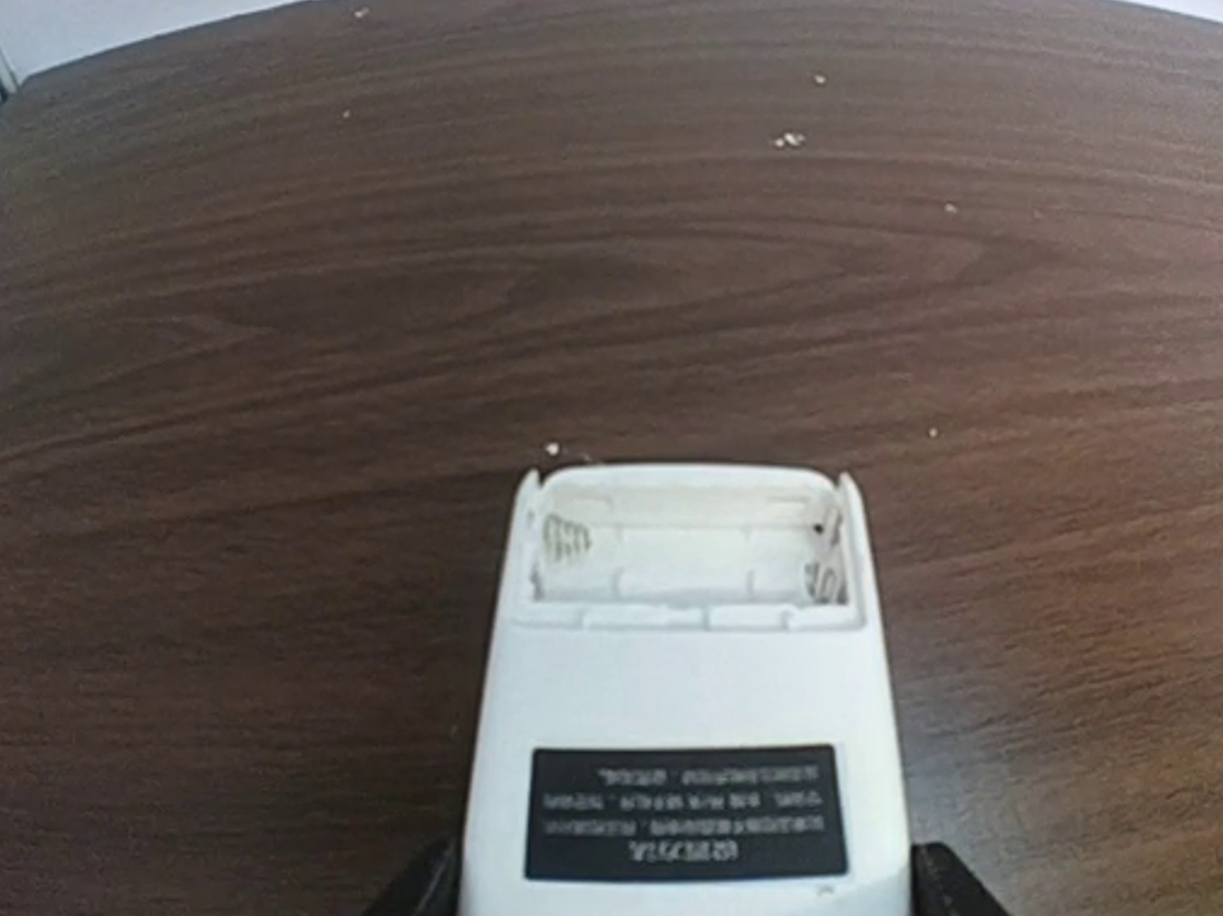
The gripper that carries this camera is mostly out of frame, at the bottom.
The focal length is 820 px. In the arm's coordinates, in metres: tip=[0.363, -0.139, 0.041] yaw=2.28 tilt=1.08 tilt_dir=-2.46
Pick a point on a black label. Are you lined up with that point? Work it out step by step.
Black label: at (686, 813)
Spot straight below the gripper: (685, 887)
Offset right in the image: about -0.001 m
Offset up in the image: about 0.006 m
Image right, in the arm's axes = (cos(yaw), sin(yaw)) = (cos(2.28), sin(2.28)) = (-0.651, 0.759)
Image up, in the arm's axes = (-sin(yaw), cos(yaw)) = (-0.759, -0.651)
Move = offset right * image right + offset up * image up = -0.001 * (-0.651, 0.759) + 0.006 * (-0.759, -0.651) = (-0.004, -0.005) m
Target = tip + move = (0.363, -0.139) + (-0.004, -0.005) = (0.359, -0.144) m
Length of the move = sqrt((-0.004)^2 + (-0.005)^2) = 0.006 m
Lined up (within 0.02 m)? 0.006 < 0.02, so yes
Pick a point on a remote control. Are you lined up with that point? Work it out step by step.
Remote control: at (679, 684)
Spot straight below the gripper: (685, 887)
Offset right in the image: about -0.002 m
Offset up in the image: about 0.023 m
Image right, in the arm's axes = (cos(yaw), sin(yaw)) = (cos(2.28), sin(2.28)) = (-0.651, 0.759)
Image up, in the arm's axes = (-sin(yaw), cos(yaw)) = (-0.759, -0.651)
Move = offset right * image right + offset up * image up = -0.002 * (-0.651, 0.759) + 0.023 * (-0.759, -0.651) = (-0.016, -0.016) m
Target = tip + move = (0.363, -0.139) + (-0.016, -0.016) = (0.347, -0.155) m
Length of the move = sqrt((-0.016)^2 + (-0.016)^2) = 0.023 m
Lined up (within 0.02 m)? 0.023 >= 0.02, so no
